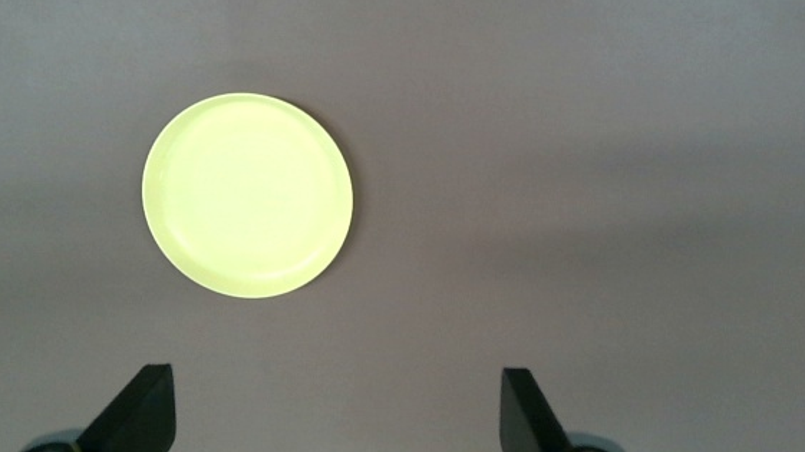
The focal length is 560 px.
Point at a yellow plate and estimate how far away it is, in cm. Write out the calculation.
Position in the image: (244, 184)
Edge pixels: (172, 120), (322, 270)
Apparent size = √((322 − 172)² + (270 − 120)²) = 212 px
Actual size ≈ 18.7 cm
Depth = focal length × actual size ÷ apparent size = 560 × 18.7 ÷ 212 = 49.4 cm
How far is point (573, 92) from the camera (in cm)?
48.2
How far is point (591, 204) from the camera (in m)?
0.501
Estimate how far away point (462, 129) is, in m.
0.490
